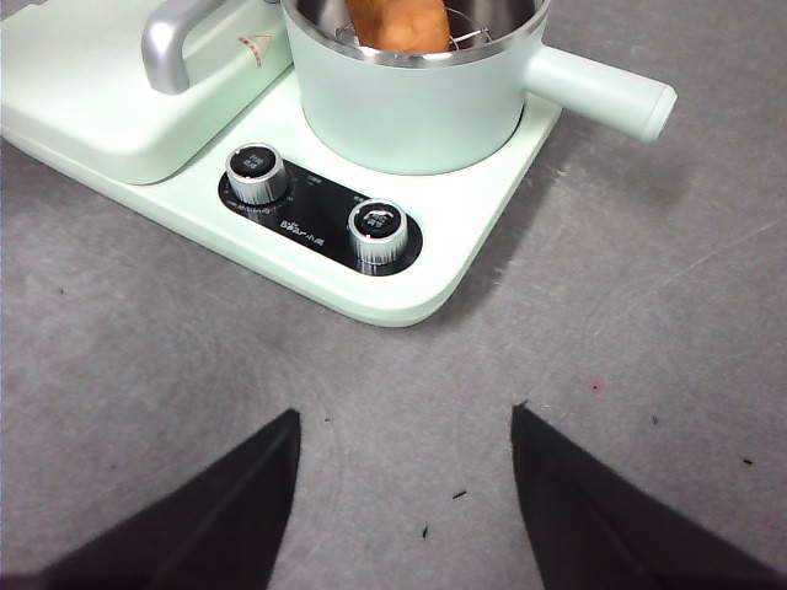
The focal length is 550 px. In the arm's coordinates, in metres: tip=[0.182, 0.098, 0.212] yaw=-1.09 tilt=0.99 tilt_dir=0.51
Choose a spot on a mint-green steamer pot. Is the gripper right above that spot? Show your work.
Mint-green steamer pot: pixel (400, 113)
Going straight down, the gripper lands at: (419, 576)
Error right in the image ≈ -0.006 m
Error up in the image ≈ 0.215 m
Image right, in the arm's axes = (cos(yaw), sin(yaw)) = (cos(-1.09), sin(-1.09)) = (0.462, -0.887)
Image up, in the arm's axes = (-sin(yaw), cos(yaw)) = (0.887, 0.462)
Move = error right × image right + error up × image up = -0.006 × (0.462, -0.887) + 0.215 × (0.887, 0.462) = (0.188, 0.105) m
New position = tip + move = (0.182, 0.098) + (0.188, 0.105) = (0.370, 0.203) m
Distance to move = √(0.188² + 0.105²) = 0.215 m
Lined up (within 0.02 m)? 0.215 ≥ 0.02, so no
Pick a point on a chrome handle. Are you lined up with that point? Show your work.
Chrome handle: pixel (167, 27)
Going straight down, the gripper lands at: (419, 576)
Error right in the image ≈ -0.139 m
Error up in the image ≈ 0.262 m
Image right, in the arm's axes = (cos(yaw), sin(yaw)) = (cos(-1.09), sin(-1.09)) = (0.462, -0.887)
Image up, in the arm's axes = (-sin(yaw), cos(yaw)) = (0.887, 0.462)
Move = error right × image right + error up × image up = -0.139 × (0.462, -0.887) + 0.262 × (0.887, 0.462) = (0.168, 0.244) m
New position = tip + move = (0.182, 0.098) + (0.168, 0.244) = (0.350, 0.342) m
Distance to move = √(0.168² + 0.244²) = 0.296 m
Lined up (within 0.02 m)? 0.296 ≥ 0.02, so no
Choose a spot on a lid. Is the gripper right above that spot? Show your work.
Lid: pixel (80, 98)
Going straight down, the gripper lands at: (419, 576)
Error right in the image ≈ -0.200 m
Error up in the image ≈ 0.243 m
Image right, in the arm's axes = (cos(yaw), sin(yaw)) = (cos(-1.09), sin(-1.09)) = (0.462, -0.887)
Image up, in the arm's axes = (-sin(yaw), cos(yaw)) = (0.887, 0.462)
Move = error right × image right + error up × image up = -0.200 × (0.462, -0.887) + 0.243 × (0.887, 0.462) = (0.123, 0.290) m
New position = tip + move = (0.182, 0.098) + (0.123, 0.290) = (0.305, 0.388) m
Distance to move = √(0.123² + 0.290²) = 0.315 m
Lined up (within 0.02 m)? 0.315 ≥ 0.02, so no
